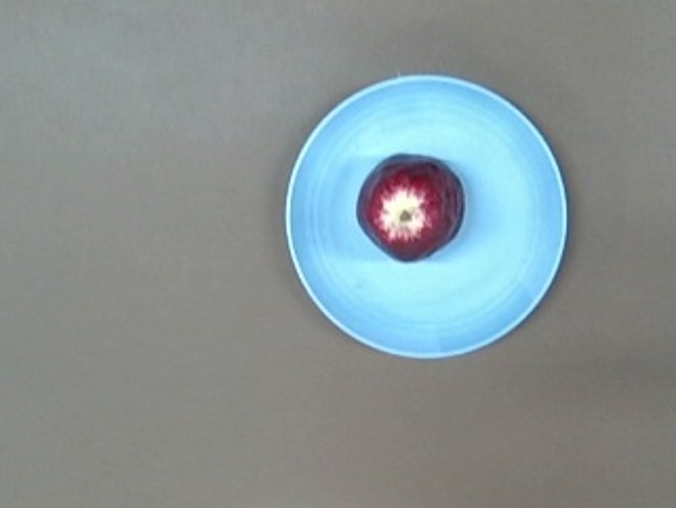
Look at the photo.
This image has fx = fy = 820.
If someone wrote a minus sign in front of their answer for the length of the apple minus the length of the blue plate seen at [449, 302], did they err?
=> No
Suppose the planner mirrors the frame horizontally. Which side, right or left, holds the blue plate seen at [449, 302]?
=> Left
